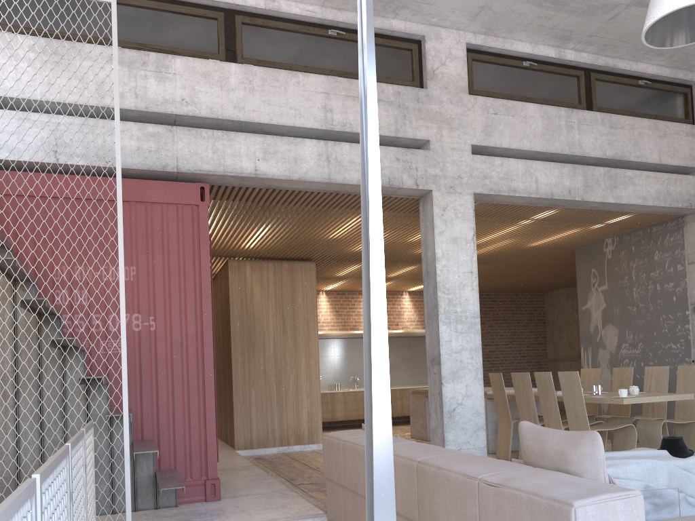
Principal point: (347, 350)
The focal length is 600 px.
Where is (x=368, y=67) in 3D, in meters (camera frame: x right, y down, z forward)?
(0.08, -1.03, 2.16)

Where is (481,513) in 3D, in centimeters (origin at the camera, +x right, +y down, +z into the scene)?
(60, 73, 267)

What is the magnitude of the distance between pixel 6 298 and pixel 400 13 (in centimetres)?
491

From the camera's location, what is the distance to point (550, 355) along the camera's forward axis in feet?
54.0

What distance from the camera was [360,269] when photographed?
1156 cm

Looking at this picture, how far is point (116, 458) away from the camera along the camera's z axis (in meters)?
5.36

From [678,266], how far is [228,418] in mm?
7384

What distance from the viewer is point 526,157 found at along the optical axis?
7270mm

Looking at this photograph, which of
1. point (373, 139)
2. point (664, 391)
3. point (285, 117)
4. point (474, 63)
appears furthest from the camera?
point (664, 391)

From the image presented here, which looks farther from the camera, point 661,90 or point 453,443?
point 661,90

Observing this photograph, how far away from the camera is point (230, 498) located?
5.80m

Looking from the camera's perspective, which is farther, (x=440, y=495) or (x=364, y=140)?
(x=440, y=495)

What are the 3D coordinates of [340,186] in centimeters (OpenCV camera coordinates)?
(-8, -174, 633)

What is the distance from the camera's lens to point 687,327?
327 inches

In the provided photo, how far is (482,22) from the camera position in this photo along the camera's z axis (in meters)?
6.67

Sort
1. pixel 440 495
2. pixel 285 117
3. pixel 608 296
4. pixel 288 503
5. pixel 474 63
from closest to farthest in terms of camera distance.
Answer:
pixel 440 495, pixel 288 503, pixel 285 117, pixel 474 63, pixel 608 296

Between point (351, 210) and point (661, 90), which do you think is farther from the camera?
point (661, 90)

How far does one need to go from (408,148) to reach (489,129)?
0.97 m

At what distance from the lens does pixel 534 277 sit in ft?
44.7

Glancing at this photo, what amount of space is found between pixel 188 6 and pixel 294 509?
4.95 meters

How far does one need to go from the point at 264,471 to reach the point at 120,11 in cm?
514

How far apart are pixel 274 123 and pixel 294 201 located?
101cm

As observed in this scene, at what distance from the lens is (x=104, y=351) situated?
18.0 ft
